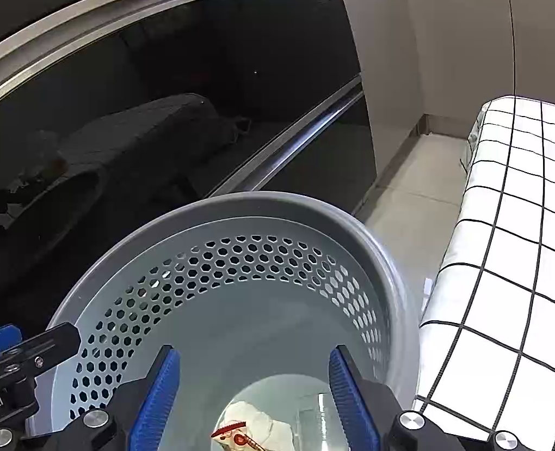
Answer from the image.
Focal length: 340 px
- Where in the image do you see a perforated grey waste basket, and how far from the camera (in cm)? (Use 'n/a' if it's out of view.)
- column 399, row 298, 15.9 cm
